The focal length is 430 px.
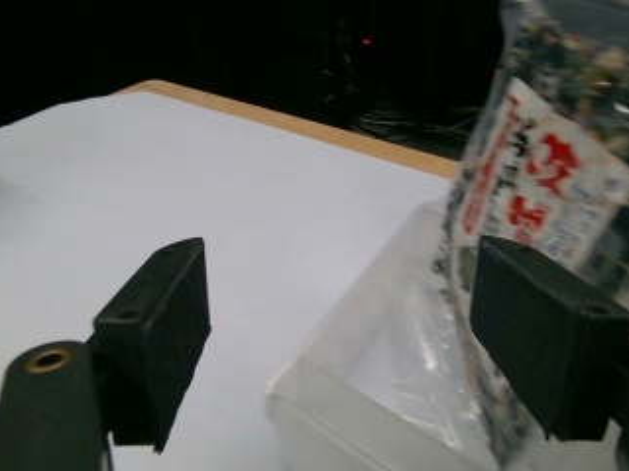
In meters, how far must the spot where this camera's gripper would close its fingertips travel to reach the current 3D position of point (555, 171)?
0.118

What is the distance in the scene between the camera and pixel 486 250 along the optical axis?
0.096 metres

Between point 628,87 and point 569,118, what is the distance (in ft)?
0.077

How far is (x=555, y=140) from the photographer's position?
17.6 centimetres

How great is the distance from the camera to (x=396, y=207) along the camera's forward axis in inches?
16.62

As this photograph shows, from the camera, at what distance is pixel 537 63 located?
0.186 meters

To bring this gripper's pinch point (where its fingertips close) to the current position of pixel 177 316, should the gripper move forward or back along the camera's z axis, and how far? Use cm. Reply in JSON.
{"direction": "back", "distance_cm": 3.5}

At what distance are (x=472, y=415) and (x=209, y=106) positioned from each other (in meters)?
0.536

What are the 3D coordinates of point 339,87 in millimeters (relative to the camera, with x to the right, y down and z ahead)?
(111, -680, 1961)

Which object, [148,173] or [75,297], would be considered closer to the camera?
[75,297]

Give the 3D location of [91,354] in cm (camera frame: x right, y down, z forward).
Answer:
(-3.4, 1.8, 6.5)

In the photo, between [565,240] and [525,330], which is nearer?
[525,330]

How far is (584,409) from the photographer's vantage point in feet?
0.237

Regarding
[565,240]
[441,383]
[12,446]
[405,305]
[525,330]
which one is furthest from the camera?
[405,305]

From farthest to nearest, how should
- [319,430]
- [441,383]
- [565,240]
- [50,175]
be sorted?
[50,175]
[441,383]
[319,430]
[565,240]

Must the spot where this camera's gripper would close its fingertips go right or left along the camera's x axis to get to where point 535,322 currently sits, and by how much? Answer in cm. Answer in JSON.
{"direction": "right", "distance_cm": 3.5}

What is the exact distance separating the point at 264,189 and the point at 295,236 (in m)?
0.084

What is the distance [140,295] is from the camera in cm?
7.2

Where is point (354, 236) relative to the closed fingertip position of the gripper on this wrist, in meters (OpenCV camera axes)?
(0.030, -0.006, 0.278)

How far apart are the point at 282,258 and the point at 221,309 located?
0.071 m

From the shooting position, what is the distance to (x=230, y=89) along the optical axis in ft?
5.208

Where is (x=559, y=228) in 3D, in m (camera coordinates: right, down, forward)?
(0.099, -0.003, 0.175)

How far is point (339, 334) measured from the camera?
0.262 metres

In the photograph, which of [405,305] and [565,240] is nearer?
[565,240]

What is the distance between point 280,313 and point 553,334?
0.851ft

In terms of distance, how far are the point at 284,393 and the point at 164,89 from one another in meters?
0.602

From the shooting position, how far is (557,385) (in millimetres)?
74
